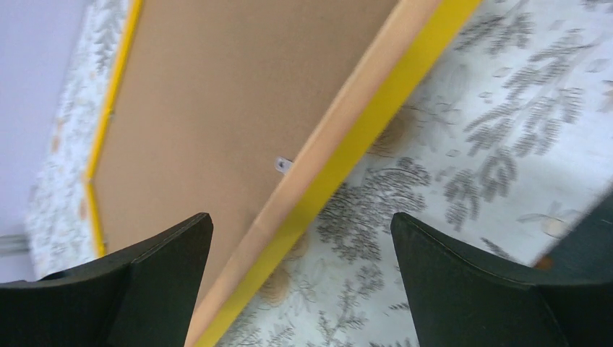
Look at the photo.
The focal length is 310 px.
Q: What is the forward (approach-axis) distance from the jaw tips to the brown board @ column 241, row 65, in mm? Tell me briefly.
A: Roughly 105 mm.
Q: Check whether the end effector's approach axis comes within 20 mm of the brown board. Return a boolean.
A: False
